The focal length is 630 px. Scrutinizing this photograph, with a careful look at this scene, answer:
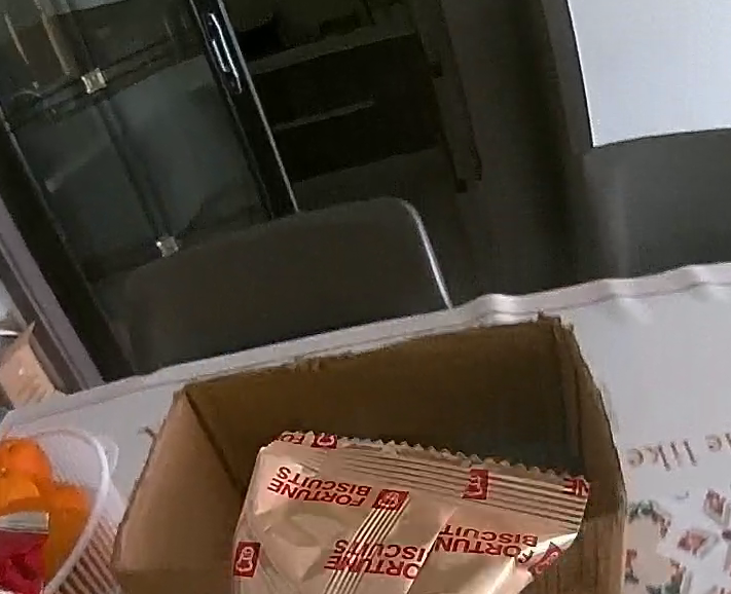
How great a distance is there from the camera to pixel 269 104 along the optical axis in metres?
3.21

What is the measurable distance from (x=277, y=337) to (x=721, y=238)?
53.4 centimetres

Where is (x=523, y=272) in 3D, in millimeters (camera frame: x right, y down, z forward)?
(455, -81, 1805)

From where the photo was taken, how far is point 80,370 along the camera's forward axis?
1.78m

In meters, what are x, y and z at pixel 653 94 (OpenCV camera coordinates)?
(0.645, -0.497, 1.303)

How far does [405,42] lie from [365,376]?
9.815ft

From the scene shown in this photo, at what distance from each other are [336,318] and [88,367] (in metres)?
1.41

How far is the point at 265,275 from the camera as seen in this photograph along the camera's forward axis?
698mm

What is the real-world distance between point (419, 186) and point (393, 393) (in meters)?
2.57

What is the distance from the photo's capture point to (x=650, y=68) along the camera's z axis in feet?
4.18

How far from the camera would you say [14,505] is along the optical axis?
0.39 meters

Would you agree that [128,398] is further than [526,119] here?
No

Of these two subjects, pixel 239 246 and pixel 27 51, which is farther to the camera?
pixel 27 51

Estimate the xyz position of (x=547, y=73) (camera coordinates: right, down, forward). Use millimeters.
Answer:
(423, -549, 1406)

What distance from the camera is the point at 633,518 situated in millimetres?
379

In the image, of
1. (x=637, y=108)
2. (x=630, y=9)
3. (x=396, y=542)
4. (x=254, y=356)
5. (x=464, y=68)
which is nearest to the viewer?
(x=396, y=542)

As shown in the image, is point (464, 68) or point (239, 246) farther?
point (464, 68)

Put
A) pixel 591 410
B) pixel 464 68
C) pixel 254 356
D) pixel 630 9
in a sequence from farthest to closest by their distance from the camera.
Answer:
pixel 464 68, pixel 630 9, pixel 254 356, pixel 591 410

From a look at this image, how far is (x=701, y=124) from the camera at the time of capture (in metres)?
1.32

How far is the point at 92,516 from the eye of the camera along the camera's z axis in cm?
41.1

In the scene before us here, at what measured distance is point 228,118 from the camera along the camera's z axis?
1.50 metres

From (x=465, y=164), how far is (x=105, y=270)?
3.405 feet

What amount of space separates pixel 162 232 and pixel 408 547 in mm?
1668
